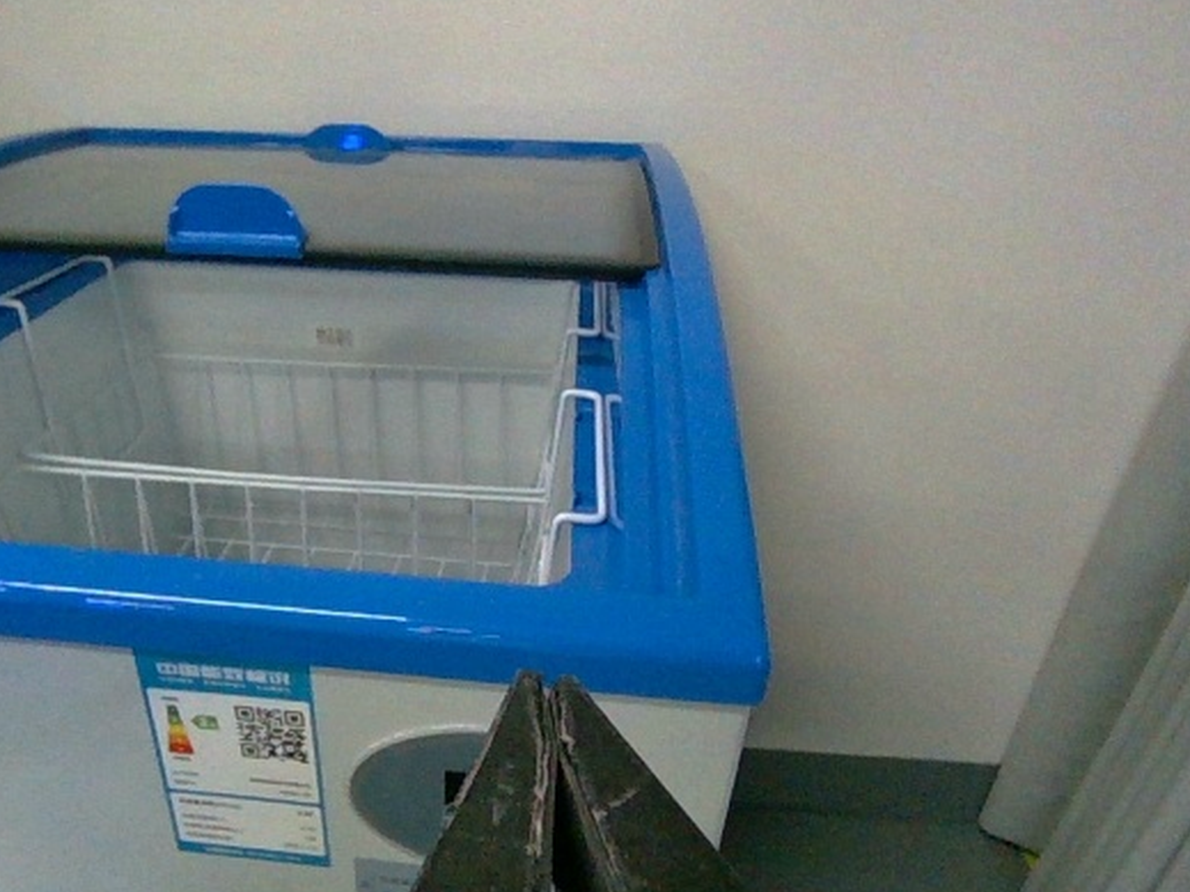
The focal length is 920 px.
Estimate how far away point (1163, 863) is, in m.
0.83
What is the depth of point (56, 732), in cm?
36.4
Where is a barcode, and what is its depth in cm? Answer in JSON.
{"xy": [271, 732], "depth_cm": 34.9}
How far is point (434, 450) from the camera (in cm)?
92.2
